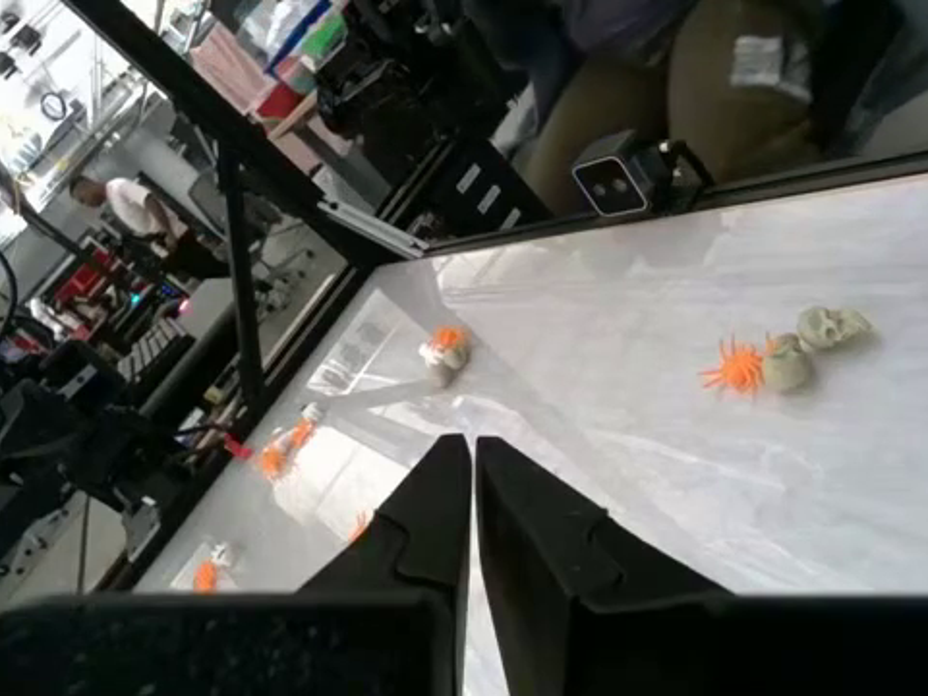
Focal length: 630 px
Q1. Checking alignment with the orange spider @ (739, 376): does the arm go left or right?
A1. right

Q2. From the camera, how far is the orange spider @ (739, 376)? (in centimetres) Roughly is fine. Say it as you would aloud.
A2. twenty-seven centimetres

